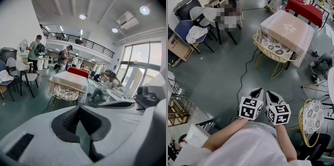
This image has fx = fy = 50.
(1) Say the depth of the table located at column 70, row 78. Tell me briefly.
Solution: Looks like 89.1 cm.
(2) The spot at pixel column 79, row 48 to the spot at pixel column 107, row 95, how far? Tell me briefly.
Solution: Best guess: 454.0 cm.
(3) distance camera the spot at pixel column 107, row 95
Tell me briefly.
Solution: 141.6 cm, roughly.
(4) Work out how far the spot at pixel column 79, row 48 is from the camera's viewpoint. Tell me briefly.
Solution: The depth is 400.2 cm.
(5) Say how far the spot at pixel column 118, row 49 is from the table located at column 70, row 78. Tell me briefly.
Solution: Straight line: 595.0 cm.
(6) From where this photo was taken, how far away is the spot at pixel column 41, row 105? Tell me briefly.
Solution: 77.5 cm, roughly.
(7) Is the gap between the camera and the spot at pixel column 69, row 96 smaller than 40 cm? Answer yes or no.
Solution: No
